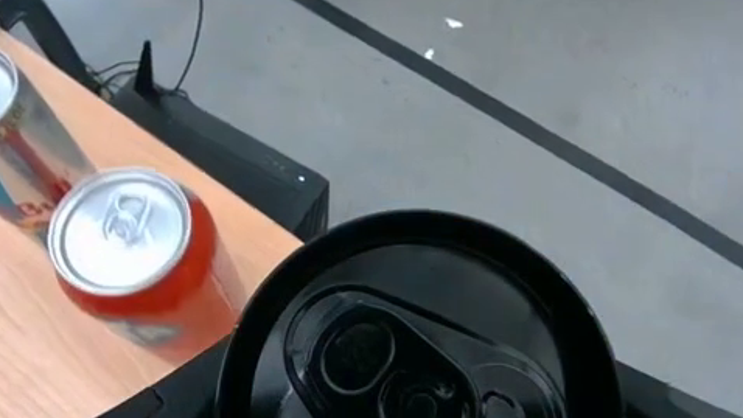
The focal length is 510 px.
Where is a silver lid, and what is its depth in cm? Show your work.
Position in the image: (122, 221)
Edges: (48, 232), (190, 232)
Span in pixels = 190 - 48 = 142 px
True span ≈ 5.5 cm
Depth = focal length × true span / span in pixels = 510 × 5.5 / 142 = 19.8 cm
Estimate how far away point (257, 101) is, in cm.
163.7
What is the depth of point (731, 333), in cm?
140.7
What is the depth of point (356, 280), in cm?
7.9
